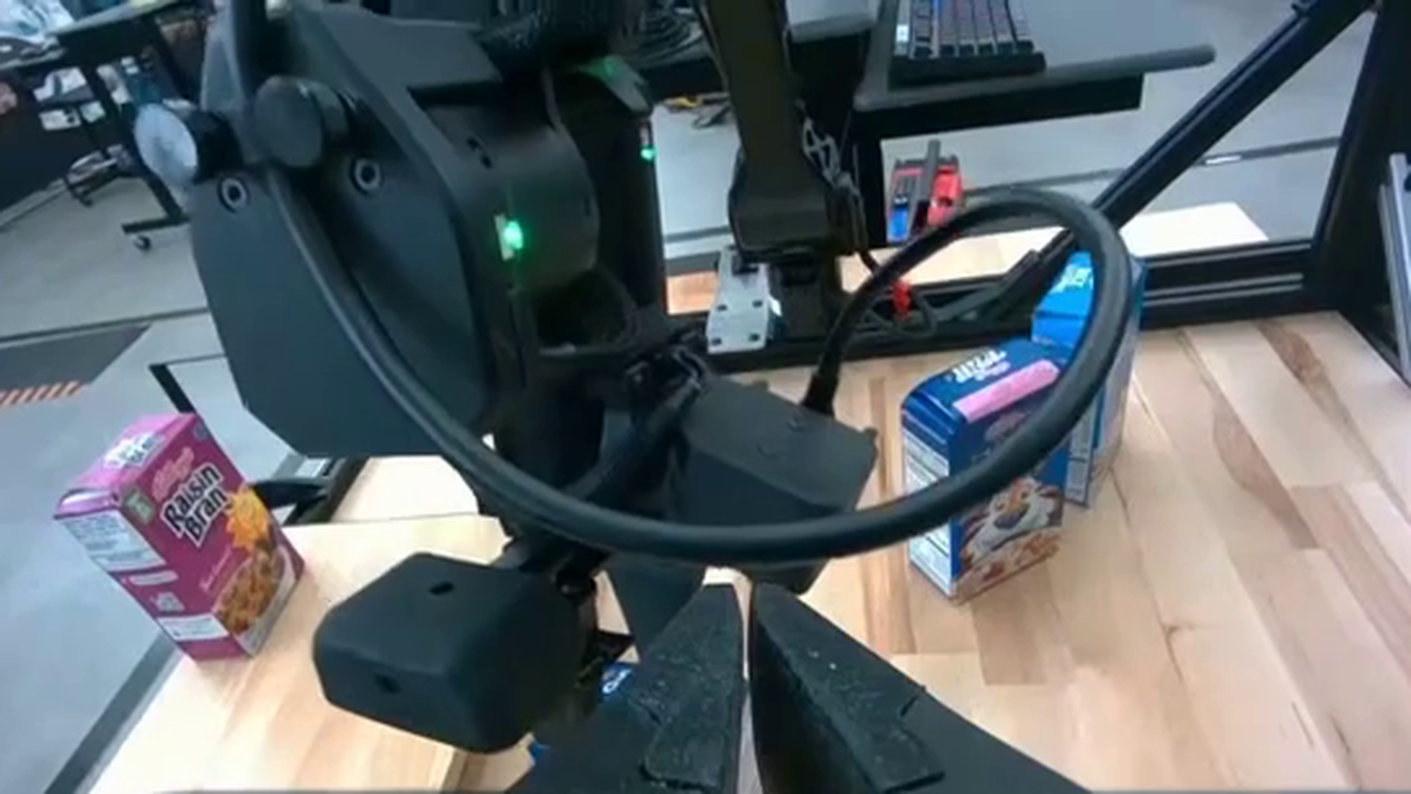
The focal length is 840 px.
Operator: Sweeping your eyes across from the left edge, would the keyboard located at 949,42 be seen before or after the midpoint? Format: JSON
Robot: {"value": "after"}
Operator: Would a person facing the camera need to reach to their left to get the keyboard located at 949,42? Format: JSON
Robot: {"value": "yes"}
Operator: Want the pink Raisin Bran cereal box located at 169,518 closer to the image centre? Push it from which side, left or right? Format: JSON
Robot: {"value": "left"}
